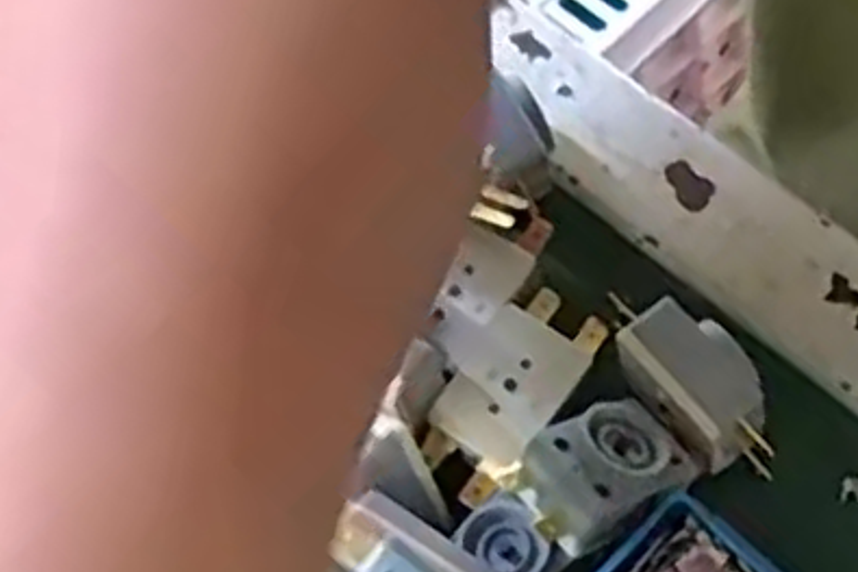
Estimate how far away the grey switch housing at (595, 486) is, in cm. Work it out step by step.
Edges: (533, 515), (664, 425)
True size: about 3.8 cm
Size in pixels = sqrt((664 - 533)^2 + (515 - 425)^2) = 159 px
Focal length: about 1300 px
Distance = focal length * true size / size in pixels = 1300 * 3.8 / 159 = 31.1 cm
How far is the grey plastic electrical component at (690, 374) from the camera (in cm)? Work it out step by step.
Edges: (633, 317), (748, 452)
True size: about 4.5 cm
Size in pixels = sqrt((748 - 633)^2 + (452 - 317)^2) = 177 px
Distance = focal length * true size / size in pixels = 1300 * 4.5 / 177 = 33.1 cm
